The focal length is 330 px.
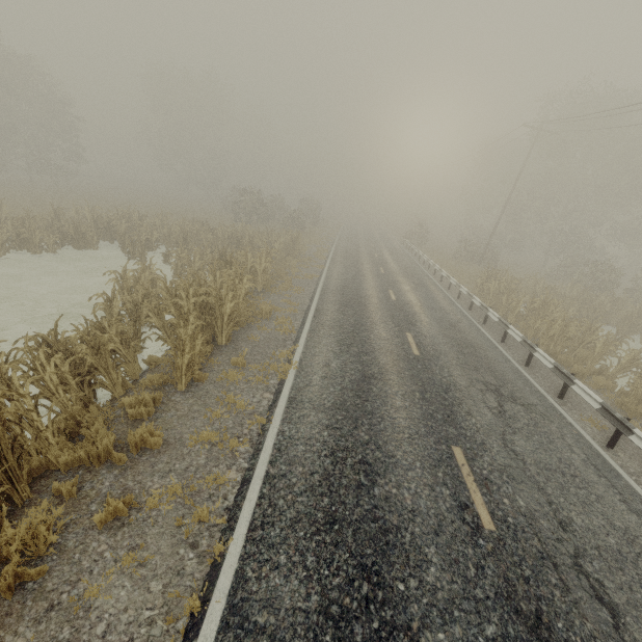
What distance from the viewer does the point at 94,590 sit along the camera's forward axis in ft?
12.2

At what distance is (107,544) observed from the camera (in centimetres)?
429

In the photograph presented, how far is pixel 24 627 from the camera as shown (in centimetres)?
345

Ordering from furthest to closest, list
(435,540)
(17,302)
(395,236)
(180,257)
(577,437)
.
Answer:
(395,236)
(180,257)
(17,302)
(577,437)
(435,540)

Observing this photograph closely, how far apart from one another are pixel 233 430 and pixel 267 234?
18884mm

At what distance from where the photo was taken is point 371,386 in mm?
8310

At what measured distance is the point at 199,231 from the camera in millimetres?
21248

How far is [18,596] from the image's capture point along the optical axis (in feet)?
12.0

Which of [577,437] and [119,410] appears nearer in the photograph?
[119,410]

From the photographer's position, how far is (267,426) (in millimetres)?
6619

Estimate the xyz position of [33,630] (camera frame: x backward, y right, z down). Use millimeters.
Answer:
(-3441, -2949, 3172)

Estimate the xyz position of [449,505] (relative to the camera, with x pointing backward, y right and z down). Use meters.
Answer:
(-5.31, 2.05, 2.95)

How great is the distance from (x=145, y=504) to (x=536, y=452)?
24.0 feet

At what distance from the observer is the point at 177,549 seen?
14.3ft

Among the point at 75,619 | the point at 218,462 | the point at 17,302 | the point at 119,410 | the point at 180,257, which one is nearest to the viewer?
the point at 75,619

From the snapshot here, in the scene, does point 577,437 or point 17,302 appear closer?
point 577,437

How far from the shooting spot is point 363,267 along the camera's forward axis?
22.0 meters

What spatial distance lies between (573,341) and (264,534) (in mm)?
14421

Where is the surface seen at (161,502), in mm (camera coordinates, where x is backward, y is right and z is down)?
(-4934, -2356, 2677)

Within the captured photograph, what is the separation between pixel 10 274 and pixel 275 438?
15049 mm

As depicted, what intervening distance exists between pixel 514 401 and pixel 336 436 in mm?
5368

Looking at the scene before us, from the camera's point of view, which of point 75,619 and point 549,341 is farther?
point 549,341
